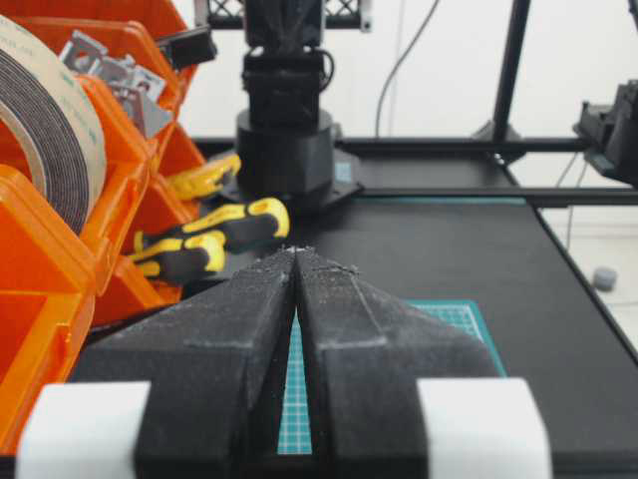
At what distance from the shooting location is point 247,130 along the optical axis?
70.5cm

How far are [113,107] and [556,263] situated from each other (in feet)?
1.693

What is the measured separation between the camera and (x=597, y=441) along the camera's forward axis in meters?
0.462

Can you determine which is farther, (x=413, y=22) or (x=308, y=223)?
(x=413, y=22)

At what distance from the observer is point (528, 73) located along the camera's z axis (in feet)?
5.860

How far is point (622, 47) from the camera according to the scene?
176.6cm

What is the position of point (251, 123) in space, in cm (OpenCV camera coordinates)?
(-6.3, -12.7, 71.7)

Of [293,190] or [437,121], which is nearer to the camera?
[293,190]

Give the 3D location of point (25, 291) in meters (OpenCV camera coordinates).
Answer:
(-0.093, 0.019, 0.208)

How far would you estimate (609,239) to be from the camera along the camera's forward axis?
2.013m

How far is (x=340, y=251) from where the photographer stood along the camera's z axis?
2.234 ft

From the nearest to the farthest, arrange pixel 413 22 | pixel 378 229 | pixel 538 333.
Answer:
pixel 538 333
pixel 378 229
pixel 413 22

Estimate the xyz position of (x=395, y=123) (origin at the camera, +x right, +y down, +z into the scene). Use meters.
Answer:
(0.258, -0.330, 1.868)

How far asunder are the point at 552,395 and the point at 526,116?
59.04 inches

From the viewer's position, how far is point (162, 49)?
15.83 inches

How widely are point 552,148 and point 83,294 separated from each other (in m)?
0.805

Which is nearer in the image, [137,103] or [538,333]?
[137,103]

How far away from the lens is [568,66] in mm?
1783

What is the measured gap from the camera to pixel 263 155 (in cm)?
70.7

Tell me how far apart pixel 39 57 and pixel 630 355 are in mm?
517

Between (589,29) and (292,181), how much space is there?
1383mm

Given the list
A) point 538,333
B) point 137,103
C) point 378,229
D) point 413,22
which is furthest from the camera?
point 413,22

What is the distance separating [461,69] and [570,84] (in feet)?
1.055
